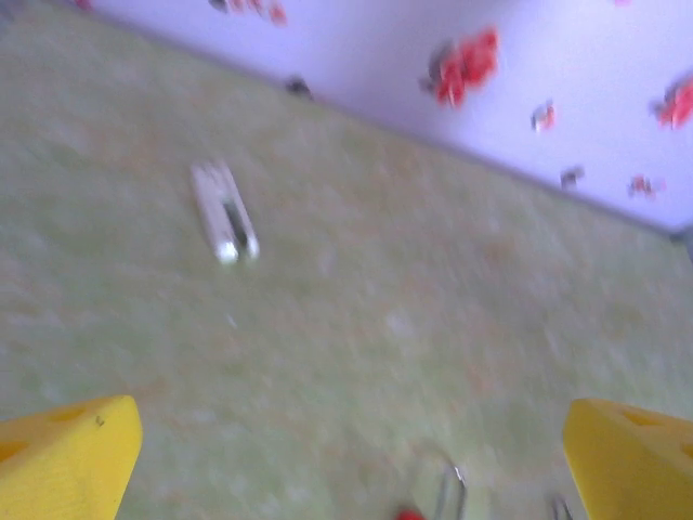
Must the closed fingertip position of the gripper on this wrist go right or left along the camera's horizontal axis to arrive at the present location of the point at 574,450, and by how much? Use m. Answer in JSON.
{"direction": "right", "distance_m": 0.048}

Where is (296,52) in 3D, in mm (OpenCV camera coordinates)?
(-68, -279, 570)

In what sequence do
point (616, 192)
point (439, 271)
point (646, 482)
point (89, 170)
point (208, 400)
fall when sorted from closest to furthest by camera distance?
point (646, 482), point (208, 400), point (89, 170), point (439, 271), point (616, 192)

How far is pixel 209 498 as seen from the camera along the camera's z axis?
1.054ft

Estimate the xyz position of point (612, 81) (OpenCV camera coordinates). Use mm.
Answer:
(368, -246, 583)

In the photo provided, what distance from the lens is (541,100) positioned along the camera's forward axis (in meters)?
0.61

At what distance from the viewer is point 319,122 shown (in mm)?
581

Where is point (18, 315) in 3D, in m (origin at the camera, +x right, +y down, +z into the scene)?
(-0.258, 0.044, 0.332)

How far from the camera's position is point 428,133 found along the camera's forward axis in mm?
671

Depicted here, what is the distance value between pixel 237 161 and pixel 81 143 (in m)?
0.16

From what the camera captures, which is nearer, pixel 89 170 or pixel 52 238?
pixel 52 238

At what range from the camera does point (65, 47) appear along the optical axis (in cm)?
47.9

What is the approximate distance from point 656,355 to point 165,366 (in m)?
0.66

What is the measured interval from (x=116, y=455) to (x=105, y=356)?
11.74 inches

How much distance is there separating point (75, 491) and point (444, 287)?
47.6 centimetres

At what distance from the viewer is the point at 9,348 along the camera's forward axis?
12.58 inches

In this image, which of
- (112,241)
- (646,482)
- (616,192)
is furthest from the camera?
(616,192)

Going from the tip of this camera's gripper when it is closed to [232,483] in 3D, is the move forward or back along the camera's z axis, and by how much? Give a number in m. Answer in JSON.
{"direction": "forward", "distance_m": 0.237}

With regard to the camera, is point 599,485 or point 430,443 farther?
point 430,443

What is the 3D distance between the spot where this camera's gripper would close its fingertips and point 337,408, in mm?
319

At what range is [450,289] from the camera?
0.52 m

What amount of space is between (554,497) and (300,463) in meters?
0.28

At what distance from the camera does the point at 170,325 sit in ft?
1.23

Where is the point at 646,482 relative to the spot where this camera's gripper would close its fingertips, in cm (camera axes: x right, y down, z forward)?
(4.9, 0.7, -2.5)

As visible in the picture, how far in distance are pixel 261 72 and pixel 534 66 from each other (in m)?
0.37

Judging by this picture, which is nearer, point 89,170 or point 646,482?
point 646,482

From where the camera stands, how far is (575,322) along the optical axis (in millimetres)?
581
